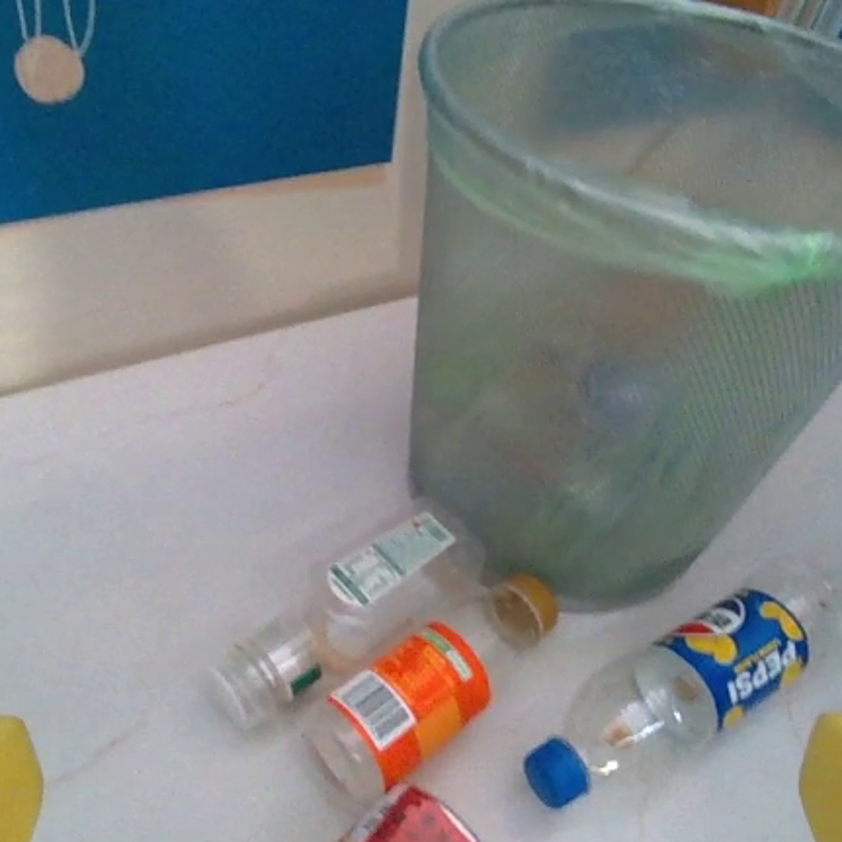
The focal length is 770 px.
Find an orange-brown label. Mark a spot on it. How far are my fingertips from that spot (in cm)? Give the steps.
Where the fingertips would meet: pixel (420, 753), depth ≈ 9.4 cm
Orange-brown label: pixel (409, 704), depth ≈ 36.7 cm
Ahead = object depth − fingertip depth = 36.7 − 9.4 = 27.3 cm
Right of the fingertips ≈ -0.1 cm
Down from the fingertips ≈ 7.8 cm
Distance = √(ahead² + right² + down²) = √(27.3² + (-0.1)² + 7.8²) = 28.4 cm
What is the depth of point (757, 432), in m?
0.36
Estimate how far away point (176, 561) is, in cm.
47.4
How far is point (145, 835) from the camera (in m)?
0.37
